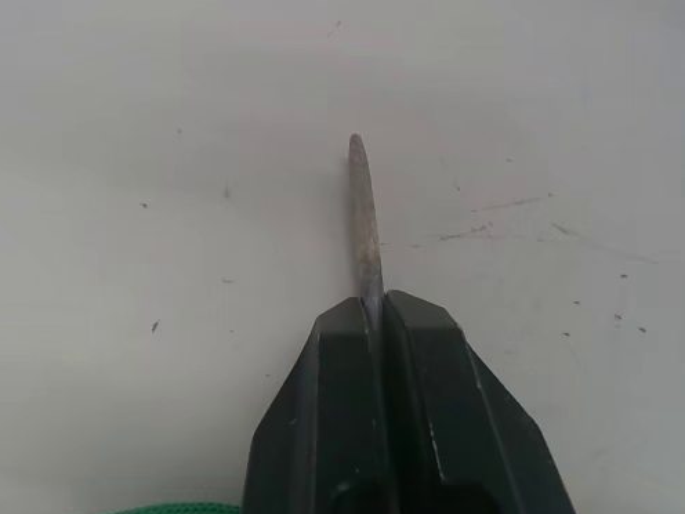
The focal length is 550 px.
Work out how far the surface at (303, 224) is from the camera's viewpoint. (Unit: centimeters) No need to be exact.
11

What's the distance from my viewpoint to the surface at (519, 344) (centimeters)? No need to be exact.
10

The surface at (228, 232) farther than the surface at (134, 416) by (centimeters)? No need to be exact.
2

